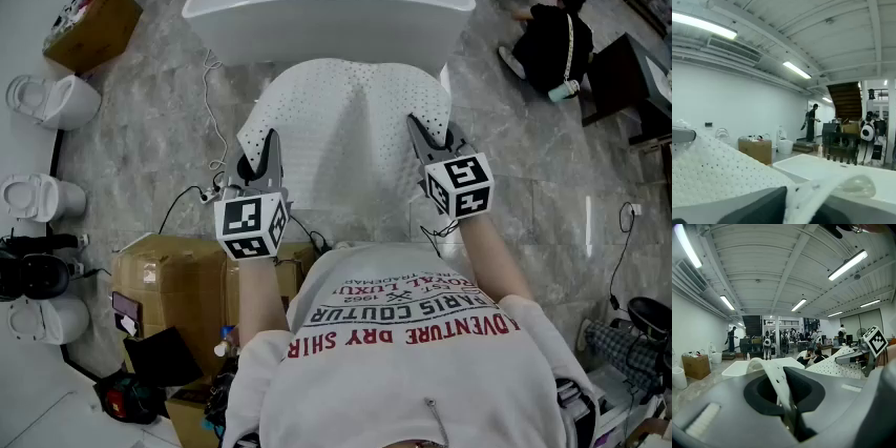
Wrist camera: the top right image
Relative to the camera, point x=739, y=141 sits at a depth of 3.2m.
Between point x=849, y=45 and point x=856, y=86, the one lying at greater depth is point x=856, y=86.
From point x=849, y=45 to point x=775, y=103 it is 3.1m.
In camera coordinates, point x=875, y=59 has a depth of 2.7m.
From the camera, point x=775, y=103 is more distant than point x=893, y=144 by 1.9m.
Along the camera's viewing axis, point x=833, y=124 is 4.3m out.
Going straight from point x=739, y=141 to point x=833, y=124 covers 3.5m.
